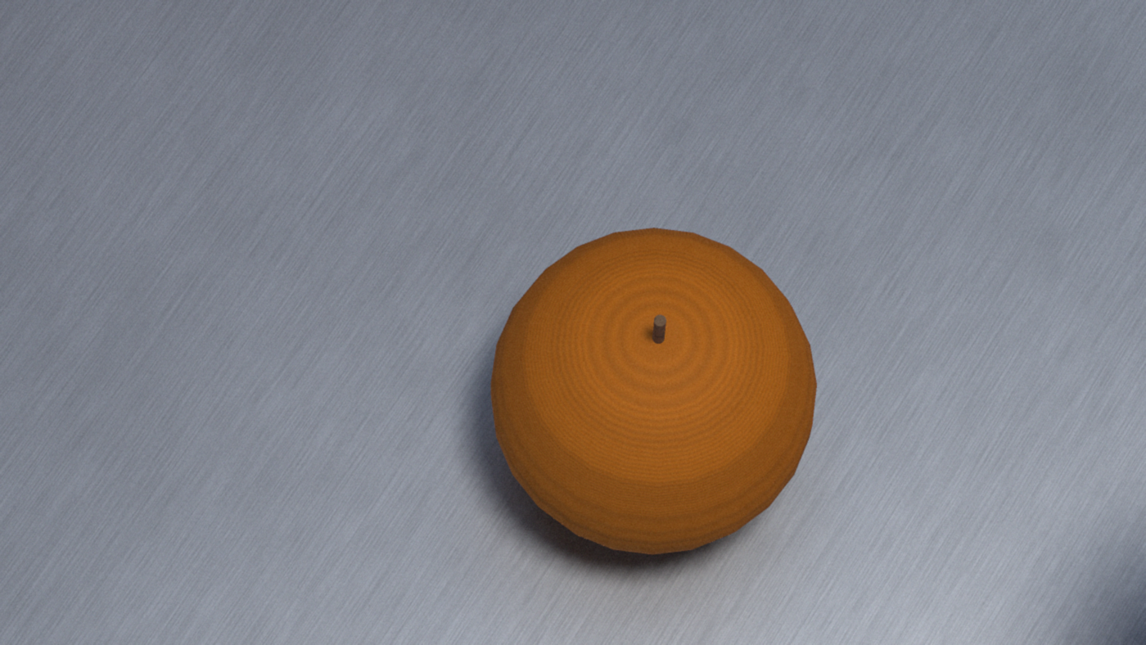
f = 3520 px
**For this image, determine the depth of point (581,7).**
I'd estimate 32.3 inches.

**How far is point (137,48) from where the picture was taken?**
Around 32.1 inches.

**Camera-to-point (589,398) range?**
Approximately 28.4 inches.

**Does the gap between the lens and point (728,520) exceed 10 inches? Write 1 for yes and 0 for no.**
1

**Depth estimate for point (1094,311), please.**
I'd say 31.3 inches.

